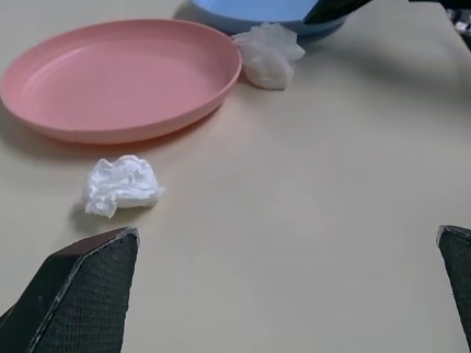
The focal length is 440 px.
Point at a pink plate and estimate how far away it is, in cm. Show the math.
Location: (125, 81)
Edges: (1, 95), (240, 68)
Size in the image = √((240 - 1)² + (95 - 68)²) = 241 px
Physical size ≈ 19.0 cm
Distance = focal length × physical size / size in the image = 440 × 19.0 / 241 = 34.7 cm
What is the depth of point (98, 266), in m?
0.08
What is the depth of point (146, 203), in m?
0.27
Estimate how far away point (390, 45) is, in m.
0.45
